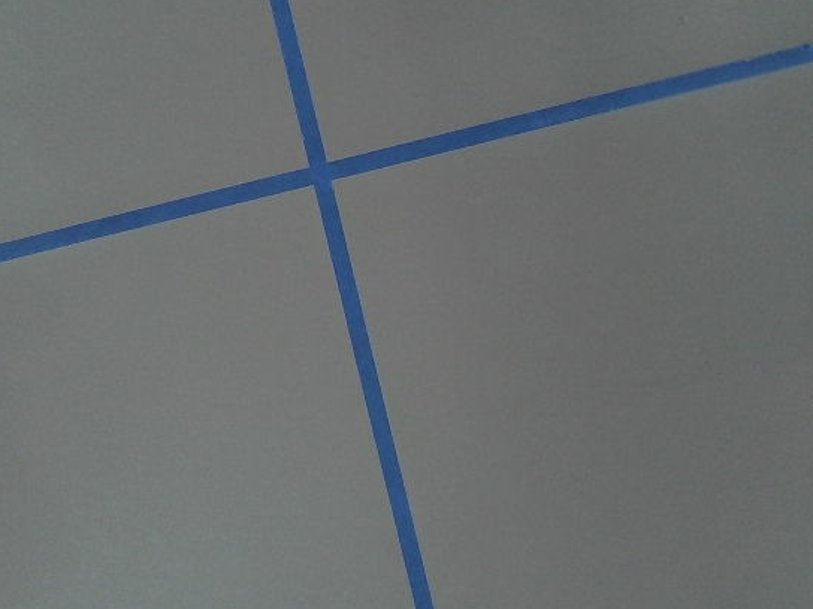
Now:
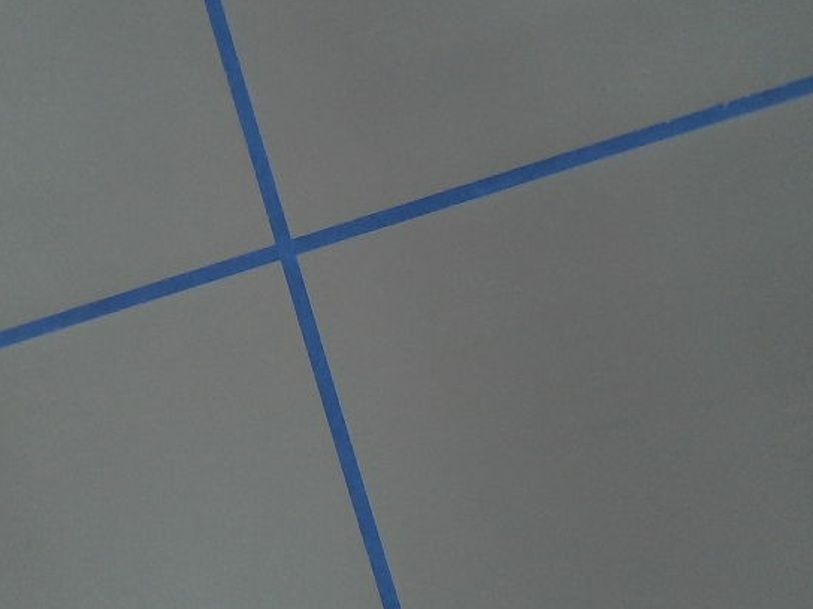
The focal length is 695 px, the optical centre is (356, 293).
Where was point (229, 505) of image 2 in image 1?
[243, 444]
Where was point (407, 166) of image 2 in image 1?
[460, 89]
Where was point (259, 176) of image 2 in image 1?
[295, 90]
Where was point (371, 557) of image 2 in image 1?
[391, 508]
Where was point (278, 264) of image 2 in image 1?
[311, 189]
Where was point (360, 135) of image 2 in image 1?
[411, 51]
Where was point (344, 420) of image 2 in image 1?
[372, 362]
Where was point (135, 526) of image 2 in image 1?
[140, 461]
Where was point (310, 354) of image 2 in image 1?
[339, 289]
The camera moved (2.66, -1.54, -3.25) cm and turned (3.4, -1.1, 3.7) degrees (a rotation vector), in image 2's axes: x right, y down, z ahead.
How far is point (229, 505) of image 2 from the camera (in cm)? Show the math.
Same point in image 1: (243, 444)
Lens distortion: small
Corrected for the turn = (243, 444) rotated by (-3.4, 1.1, -3.7) degrees = (266, 494)
Disparity in x = 266 − 229 = 37 px
Pixels from centre = 266 − 356 = -90 px
Depth = (focal length × move right − pixels from centre × move ahead) / disparity = (695 × 2.66 − (-90) × (-3.25)) / 37 = (1848.7 − 292.5) / 37 = 1556.2 / 37 = 42.1 cm
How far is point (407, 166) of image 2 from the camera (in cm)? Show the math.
Same point in image 1: (460, 89)
Lens distortion: small
Corrected for the turn = (460, 89) rotated by (-3.4, 1.1, -3.7) degrees = (460, 126)
Disparity in x = 460 − 407 = 53 px
Pixels from centre = 460 − 356 = 104 px
Depth = (focal length × move right − pixels from centre × move ahead) / disparity = (695 × 2.66 − 104 × (-3.25)) / 53 = (1848.7 − (-338)) / 53 = 2186.7 / 53 = 41.3 cm
